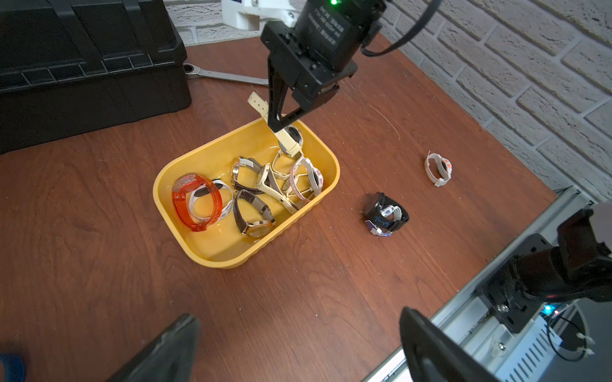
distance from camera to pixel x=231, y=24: 19.7 centimetres
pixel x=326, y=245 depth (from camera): 33.8 centimetres
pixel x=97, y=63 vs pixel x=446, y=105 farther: pixel x=446, y=105
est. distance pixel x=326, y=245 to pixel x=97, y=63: 40.3 centimetres
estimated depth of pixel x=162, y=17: 29.8 centimetres
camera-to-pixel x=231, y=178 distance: 36.2 centimetres
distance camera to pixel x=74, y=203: 30.7 centimetres
